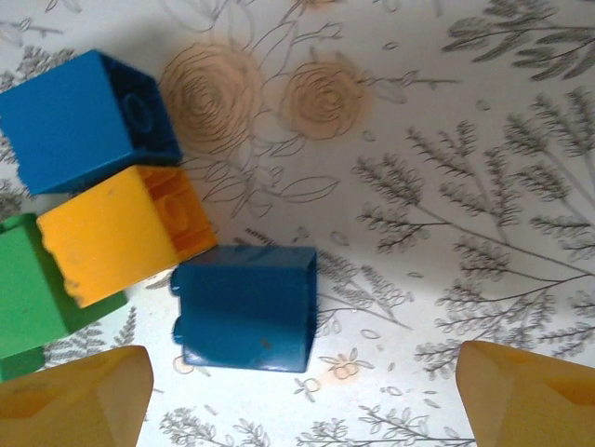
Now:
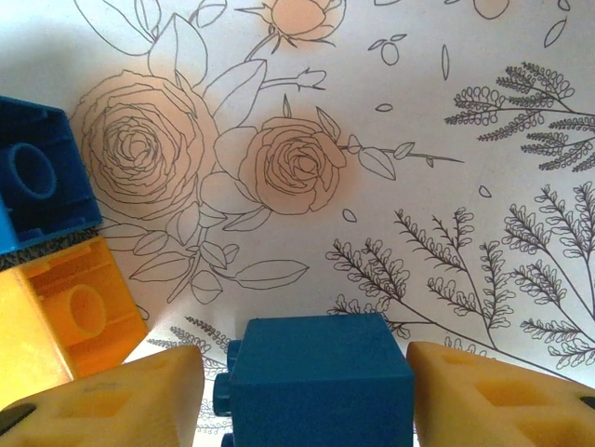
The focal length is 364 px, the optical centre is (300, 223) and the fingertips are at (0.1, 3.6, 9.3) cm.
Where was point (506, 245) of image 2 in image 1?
[508, 150]
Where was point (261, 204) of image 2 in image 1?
[298, 133]
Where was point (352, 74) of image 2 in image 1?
[362, 23]
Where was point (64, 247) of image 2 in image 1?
[160, 167]
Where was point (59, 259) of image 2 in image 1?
[157, 174]
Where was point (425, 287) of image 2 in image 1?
[438, 192]
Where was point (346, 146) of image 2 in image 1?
[361, 80]
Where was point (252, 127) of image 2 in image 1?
[288, 73]
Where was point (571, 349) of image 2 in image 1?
[581, 243]
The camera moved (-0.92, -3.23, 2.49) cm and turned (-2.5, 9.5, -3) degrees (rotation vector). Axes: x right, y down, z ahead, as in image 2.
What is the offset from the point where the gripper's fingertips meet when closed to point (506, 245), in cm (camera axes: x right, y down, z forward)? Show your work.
Same point in image 1: (508, 150)
Lens distortion: small
Corrected for the turn = (508, 150) rotated by (2.5, -9.5, 3) degrees = (439, 148)
Shift in y = 148 - 245 = -97 px
Pixels from centre = 148 - 223 = -75 px
Depth = (focal length × move down - pixels from centre × move ahead) / shift = (364 × (-3.23) - (-75) × 2.49) / (-97) = (-1175.72 - (-186.75)) / (-97) = -988.97 / (-97) = 10.2 cm
Right of the camera = (x - centre x) × depth / focal length = (506 - 300) × 10.2 / 364 = 5.8 cm
Down from the camera = (y - centre y) × depth / focal length = (245 - 223) × 10.2 / 364 = 0.6 cm
Offset = (right, down, depth) - fingertips = (5.8, 0.6, 10.2) - (0.1, 3.6, 9.3) = (5.7, -3.0, 0.9) cm
Would closing now pinch that exact spot? no
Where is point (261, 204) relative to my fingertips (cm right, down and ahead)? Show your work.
Same point in image 1: (298, 133)
Lens distortion: small
Corrected for the turn = (298, 133) rotated by (2.5, -9.5, 3) degrees = (242, 113)
Shift in y = 113 - 204 = -91 px
Pixels from centre = 113 - 223 = -110 px
Depth = (focal length × move down - pixels from centre × move ahead) / shift = (364 × (-3.23) - (-110) × 2.49) / (-91) = (-1175.72 - (-273.9)) / (-91) = -901.82 / (-91) = 9.9 cm
Right of the camera = (x - centre x) × depth / focal length = (261 - 300) × 9.9 / 364 = -1.1 cm
Down from the camera = (y - centre y) × depth / focal length = (204 - 223) × 9.9 / 364 = -0.5 cm
Offset = (right, down, depth) - fingertips = (-1.1, -0.5, 9.9) - (0.1, 3.6, 9.3) = (-1.2, -4.1, 0.6) cm
Would closing now pinch that exact spot? no
